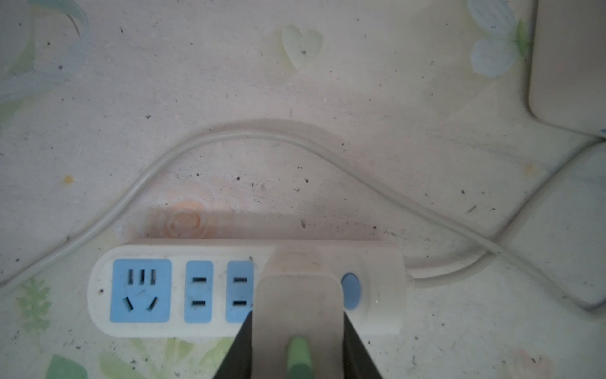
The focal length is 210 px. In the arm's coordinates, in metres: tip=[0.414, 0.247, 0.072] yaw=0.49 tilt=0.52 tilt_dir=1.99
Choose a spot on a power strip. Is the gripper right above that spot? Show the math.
Power strip: pixel (167, 287)
Going straight down, the gripper lands at: (298, 319)
Gap right in the image ≈ -0.079 m
Gap up in the image ≈ 0.001 m
Image right, in the arm's axes = (cos(yaw), sin(yaw)) = (cos(0.49), sin(0.49)) = (0.882, 0.471)
Image up, in the arm's axes = (-sin(yaw), cos(yaw)) = (-0.471, 0.882)
Move = gap right * image right + gap up * image up = -0.079 * (0.882, 0.471) + 0.001 * (-0.471, 0.882) = (-0.070, -0.036) m
New position = tip + move = (0.414, 0.247) + (-0.070, -0.036) = (0.344, 0.211) m
Length of the move = sqrt((-0.070)^2 + (-0.036)^2) = 0.079 m
Lined up (within 0.02 m)? 0.079 >= 0.02, so no
